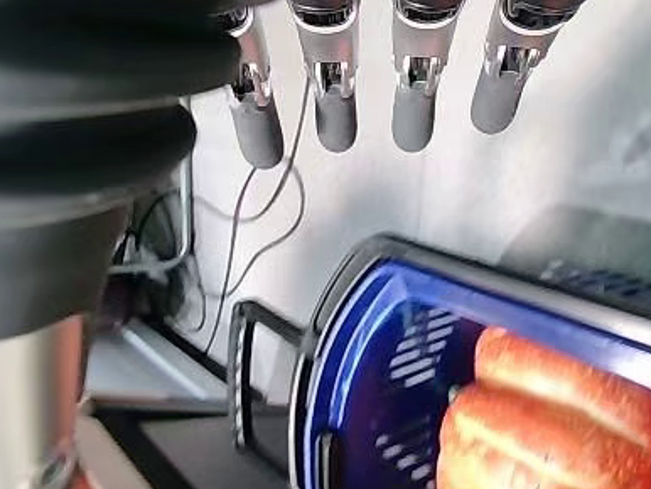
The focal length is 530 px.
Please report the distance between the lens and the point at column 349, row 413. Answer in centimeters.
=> Close to 37.7 centimeters.
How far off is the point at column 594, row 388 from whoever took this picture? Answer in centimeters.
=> About 32.9 centimeters from the camera.
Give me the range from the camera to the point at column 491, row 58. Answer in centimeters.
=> Looks like 15.7 centimeters.
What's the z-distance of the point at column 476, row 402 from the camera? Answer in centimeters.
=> It's about 36.8 centimeters away.
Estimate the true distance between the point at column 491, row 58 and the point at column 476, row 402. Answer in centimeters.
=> Around 27.5 centimeters.
